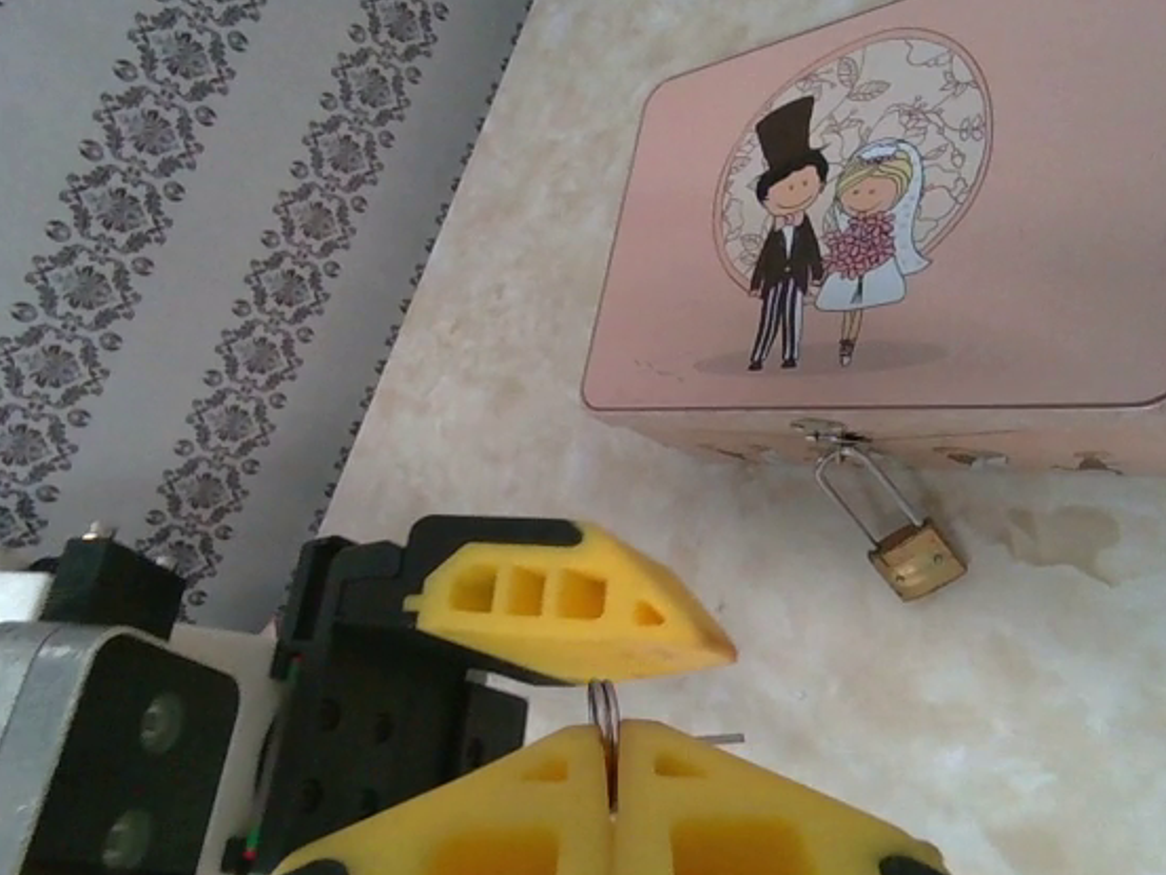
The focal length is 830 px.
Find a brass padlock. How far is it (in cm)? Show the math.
Pixel: (918, 561)
Edges: (828, 451), (939, 589)
Apparent span = √((939 − 828)² + (589 − 451)²) = 177 px
Physical span ≈ 7.2 cm
Distance from the camera = focal length × physical span ÷ apparent span = 830 × 7.2 ÷ 177 = 33.8 cm
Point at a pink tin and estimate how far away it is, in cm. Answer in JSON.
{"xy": [1002, 283], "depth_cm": 27.3}
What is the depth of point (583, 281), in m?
0.544
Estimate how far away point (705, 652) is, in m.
0.157
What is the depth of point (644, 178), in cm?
40.4
